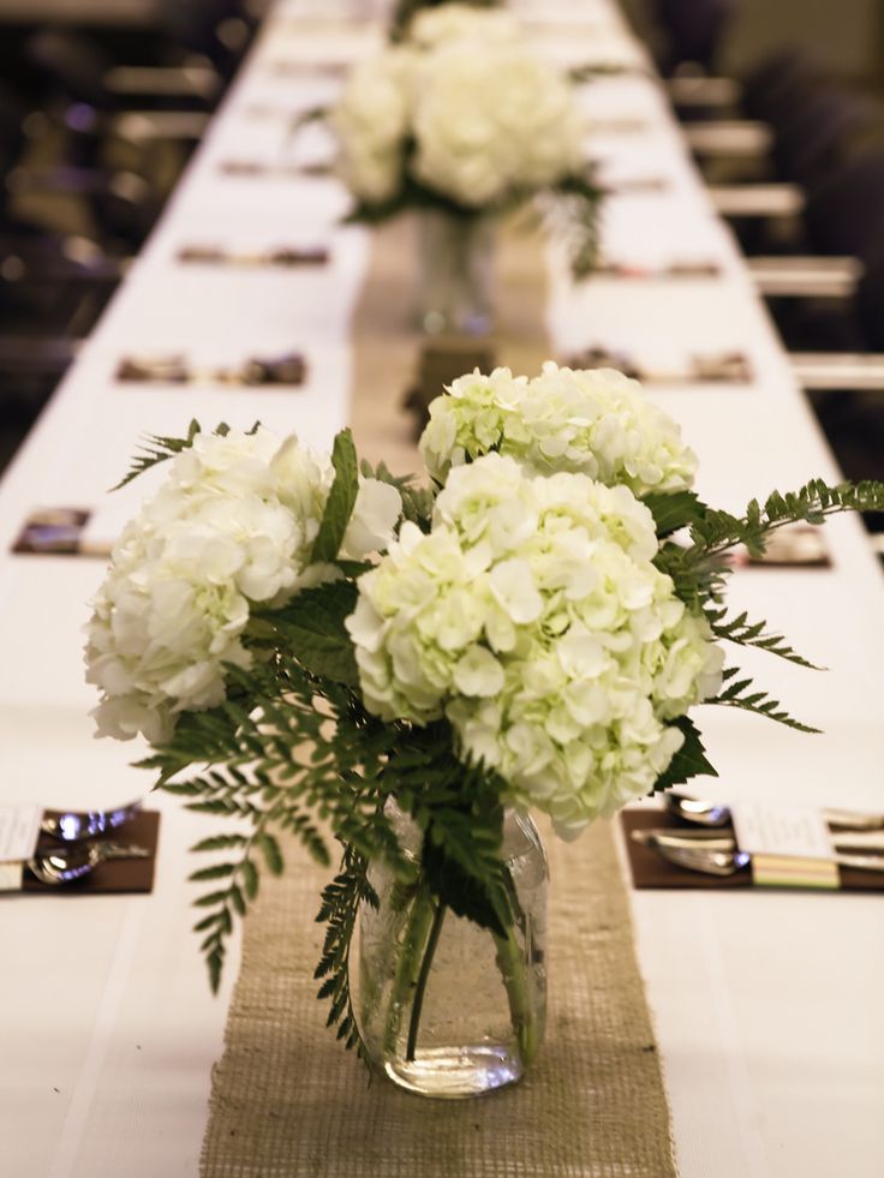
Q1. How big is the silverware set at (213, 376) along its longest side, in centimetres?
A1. Roughly 18.0 centimetres.

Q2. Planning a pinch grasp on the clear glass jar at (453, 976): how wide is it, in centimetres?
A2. Somewhere near 9.9 centimetres.

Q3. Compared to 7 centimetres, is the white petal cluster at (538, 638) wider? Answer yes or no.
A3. yes

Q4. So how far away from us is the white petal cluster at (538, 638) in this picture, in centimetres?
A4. It's about 119.4 centimetres away.

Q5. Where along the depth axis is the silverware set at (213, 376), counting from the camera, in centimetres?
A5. It's 245.7 centimetres away.

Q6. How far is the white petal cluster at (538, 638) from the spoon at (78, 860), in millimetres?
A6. ~501 millimetres

